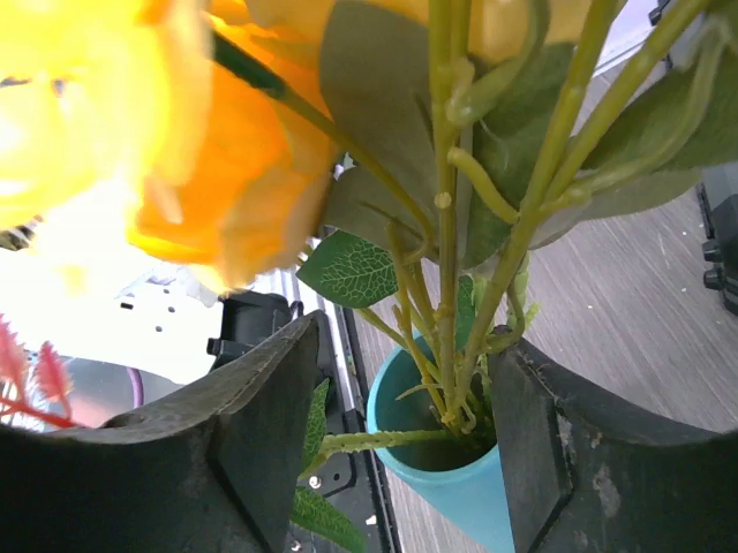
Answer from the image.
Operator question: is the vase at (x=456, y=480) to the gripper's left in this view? No
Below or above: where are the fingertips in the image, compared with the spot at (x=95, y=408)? Above
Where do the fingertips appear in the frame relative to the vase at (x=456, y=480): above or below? Above
